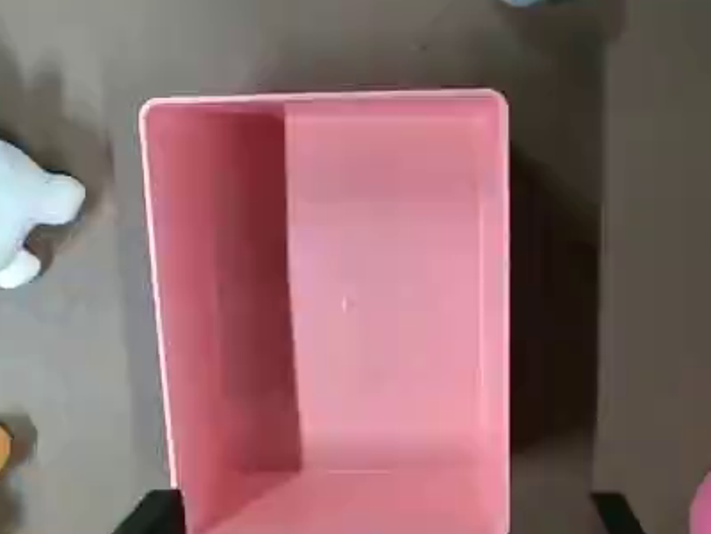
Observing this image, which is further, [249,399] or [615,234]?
[249,399]

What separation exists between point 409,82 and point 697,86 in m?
0.23

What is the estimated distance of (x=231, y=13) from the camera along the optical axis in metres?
0.54

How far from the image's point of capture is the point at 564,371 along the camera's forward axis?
55.8 centimetres

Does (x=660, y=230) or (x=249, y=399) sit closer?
(x=660, y=230)

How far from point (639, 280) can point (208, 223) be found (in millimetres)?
342

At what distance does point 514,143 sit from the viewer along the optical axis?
1.743 feet

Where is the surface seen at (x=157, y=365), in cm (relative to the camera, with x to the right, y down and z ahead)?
(-16.4, 8.3, 59.8)

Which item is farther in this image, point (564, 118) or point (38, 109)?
point (38, 109)

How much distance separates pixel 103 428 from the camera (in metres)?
0.61

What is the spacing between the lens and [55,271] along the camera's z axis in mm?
595

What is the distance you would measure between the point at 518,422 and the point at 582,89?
276 mm

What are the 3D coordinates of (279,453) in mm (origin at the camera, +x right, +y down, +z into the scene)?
(-63, 157, 595)

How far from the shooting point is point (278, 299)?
0.57m

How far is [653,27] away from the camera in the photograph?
1.657ft

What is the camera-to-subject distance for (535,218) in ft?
1.77

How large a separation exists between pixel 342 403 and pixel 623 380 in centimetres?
23.5

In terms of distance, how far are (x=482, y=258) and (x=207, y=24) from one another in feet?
0.93

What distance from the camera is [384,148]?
21.44 inches

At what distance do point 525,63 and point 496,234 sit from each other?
0.14 meters

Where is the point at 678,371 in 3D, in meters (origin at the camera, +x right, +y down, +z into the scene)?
(0.267, 0.087, 0.546)
